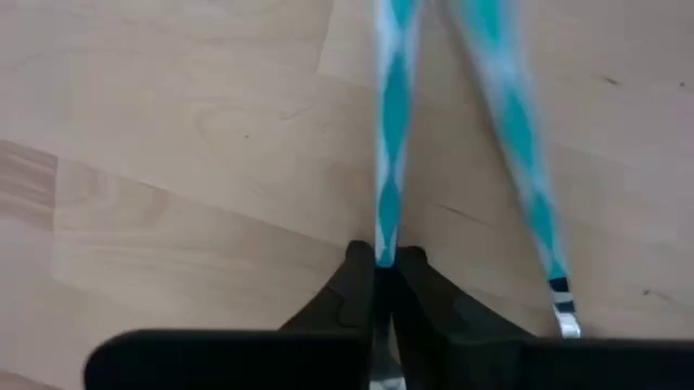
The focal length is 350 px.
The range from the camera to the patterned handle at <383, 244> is 10 cm.
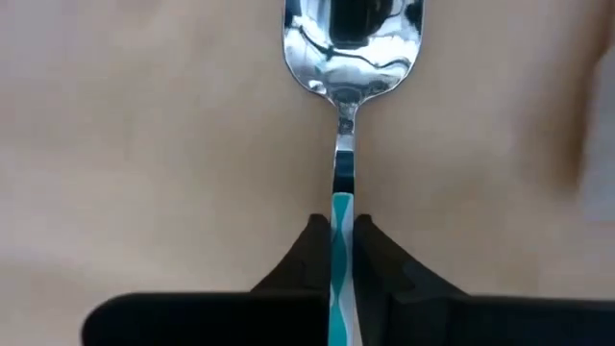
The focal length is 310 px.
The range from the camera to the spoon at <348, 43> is 10 cm.
